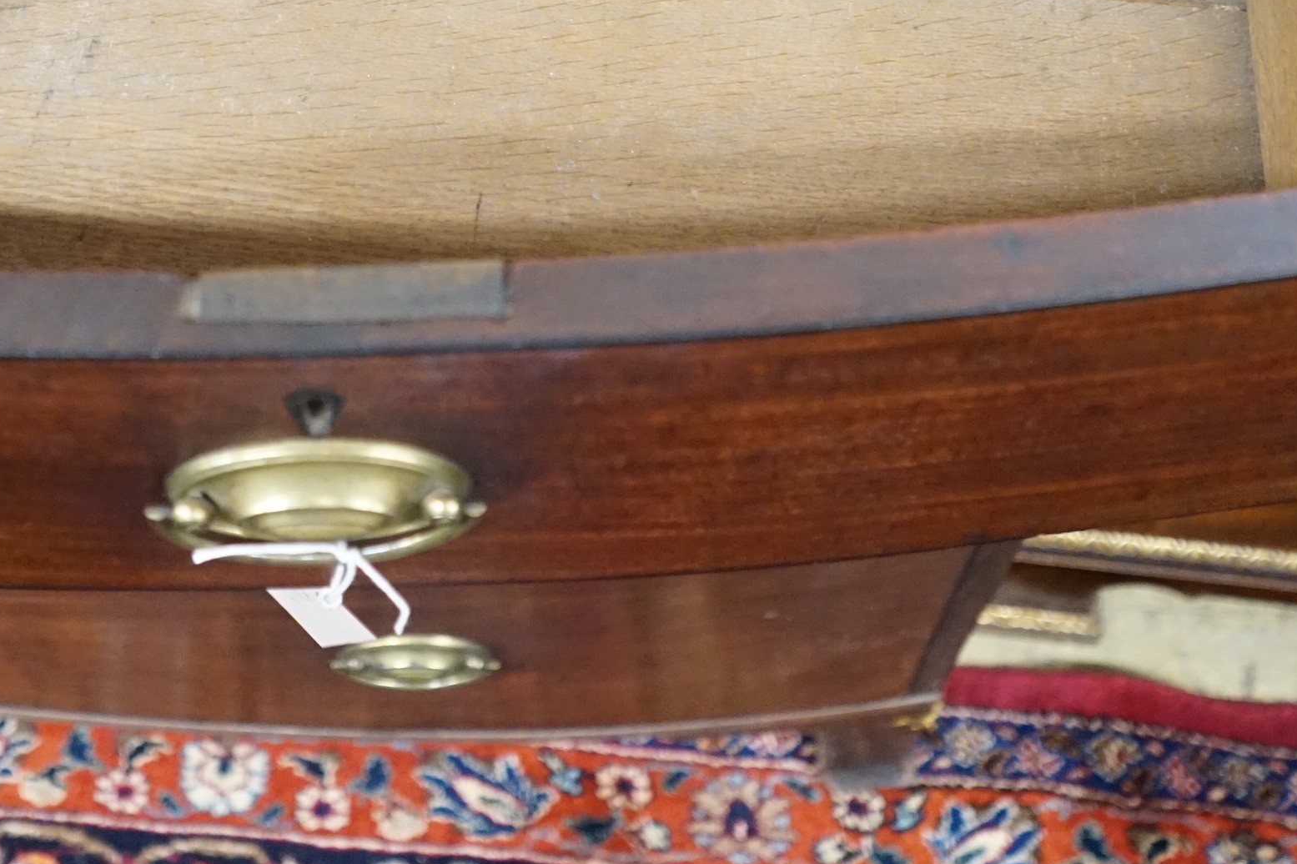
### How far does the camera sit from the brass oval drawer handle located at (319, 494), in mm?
794

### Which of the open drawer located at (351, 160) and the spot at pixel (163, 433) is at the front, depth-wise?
spot at pixel (163, 433)

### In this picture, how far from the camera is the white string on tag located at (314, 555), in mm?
821

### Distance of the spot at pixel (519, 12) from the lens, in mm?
946

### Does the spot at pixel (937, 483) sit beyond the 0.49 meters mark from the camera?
yep

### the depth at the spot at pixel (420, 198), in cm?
90.6

